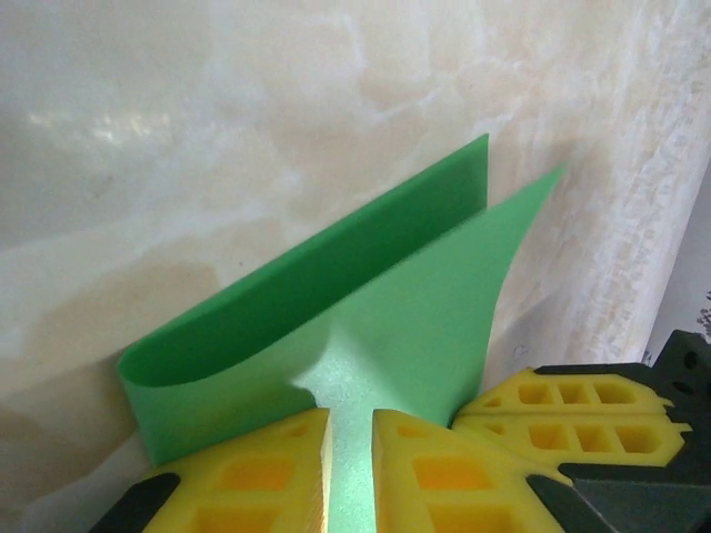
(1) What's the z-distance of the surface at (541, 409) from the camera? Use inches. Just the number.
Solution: 5.5
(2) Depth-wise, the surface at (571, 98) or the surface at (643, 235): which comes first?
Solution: surface at (571, 98)
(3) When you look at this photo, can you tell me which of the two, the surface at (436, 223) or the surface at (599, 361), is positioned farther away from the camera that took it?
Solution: surface at (599, 361)
